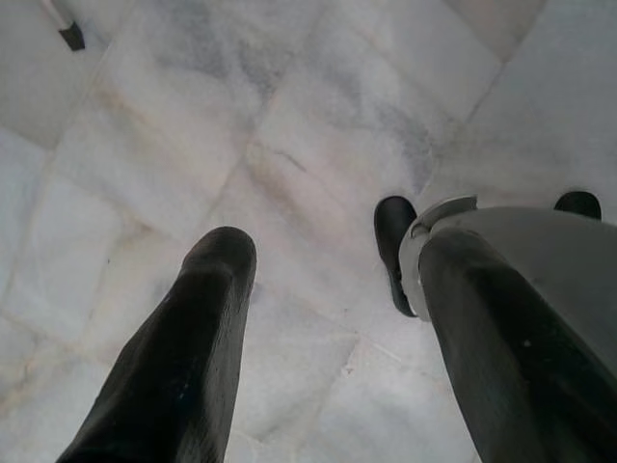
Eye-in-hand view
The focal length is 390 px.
The point at <201, 200> lies at roughly 61.4 cm from the camera.
The actual distance between the point at <239, 141> and the point at <281, 222> is close to 14.2 cm.
From the point at <10, 126> to the point at <326, 131> it is 50.6 cm.
The distance separating the point at <455, 29> and the point at <363, 397> is roughly 59.3 cm.
